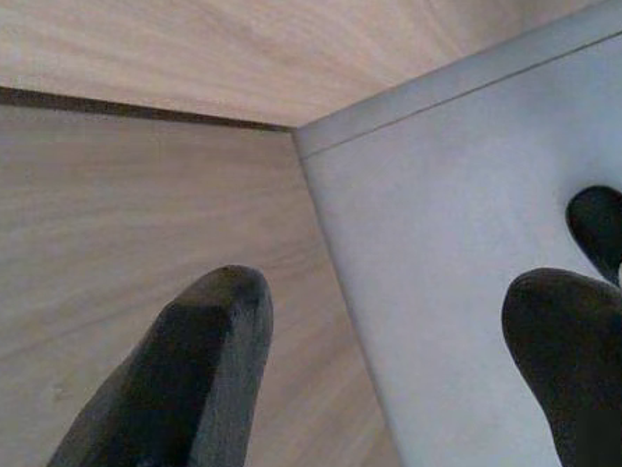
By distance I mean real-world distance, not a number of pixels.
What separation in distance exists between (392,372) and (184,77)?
480mm

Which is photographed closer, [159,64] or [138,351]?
[138,351]

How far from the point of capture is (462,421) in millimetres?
694

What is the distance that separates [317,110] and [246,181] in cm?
13.7

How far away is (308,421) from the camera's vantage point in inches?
21.79

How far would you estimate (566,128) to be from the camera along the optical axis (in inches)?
23.87

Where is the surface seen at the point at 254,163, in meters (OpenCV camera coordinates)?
(-0.060, -0.074, 0.621)

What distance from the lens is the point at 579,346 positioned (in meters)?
0.07

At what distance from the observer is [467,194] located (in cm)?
66.2

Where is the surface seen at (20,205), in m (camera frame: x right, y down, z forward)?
(-0.171, -0.016, 0.347)

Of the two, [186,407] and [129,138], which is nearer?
[186,407]

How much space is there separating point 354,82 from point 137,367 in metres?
0.54

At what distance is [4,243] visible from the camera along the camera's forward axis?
0.33 metres

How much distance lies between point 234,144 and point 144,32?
28.1 centimetres

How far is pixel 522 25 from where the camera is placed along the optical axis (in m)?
0.57

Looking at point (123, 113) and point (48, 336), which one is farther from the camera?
point (123, 113)

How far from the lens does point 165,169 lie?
47.1 cm
